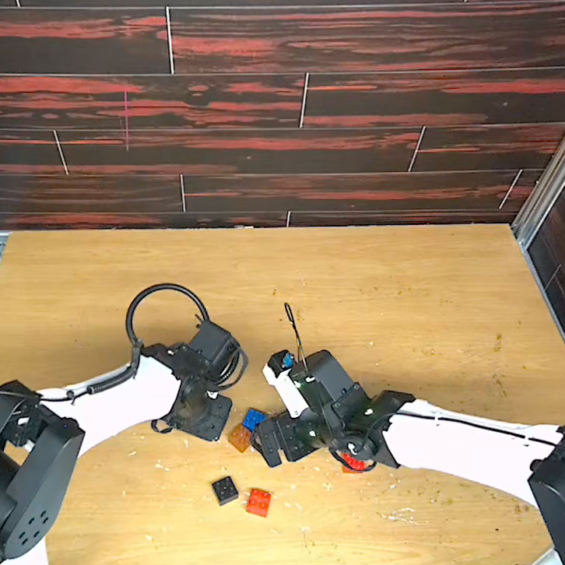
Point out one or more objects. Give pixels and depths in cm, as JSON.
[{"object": "black lego brick", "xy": [223, 489], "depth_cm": 87.1}, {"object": "red orange lego brick", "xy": [258, 503], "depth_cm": 85.7}]
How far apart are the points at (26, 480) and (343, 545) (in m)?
0.54
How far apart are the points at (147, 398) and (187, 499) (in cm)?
29.5
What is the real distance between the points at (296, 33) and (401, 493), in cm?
73.8
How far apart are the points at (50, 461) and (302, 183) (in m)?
0.83
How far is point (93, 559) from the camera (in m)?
0.83
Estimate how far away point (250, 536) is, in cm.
84.8
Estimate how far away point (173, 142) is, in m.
1.06
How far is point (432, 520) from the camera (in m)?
0.86
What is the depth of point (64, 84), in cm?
96.7
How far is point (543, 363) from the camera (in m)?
1.03
